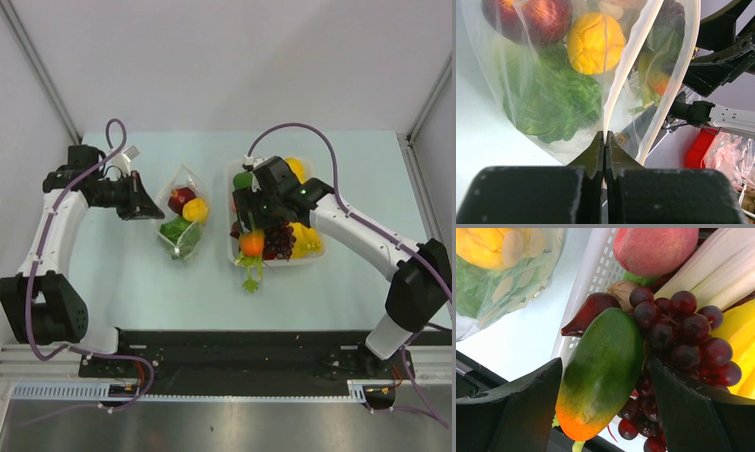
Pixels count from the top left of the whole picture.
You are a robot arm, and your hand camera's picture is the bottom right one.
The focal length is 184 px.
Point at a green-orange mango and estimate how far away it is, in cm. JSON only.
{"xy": [603, 368], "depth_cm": 13.3}
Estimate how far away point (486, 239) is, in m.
0.14
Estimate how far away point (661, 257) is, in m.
0.16
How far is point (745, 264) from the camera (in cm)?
14.4
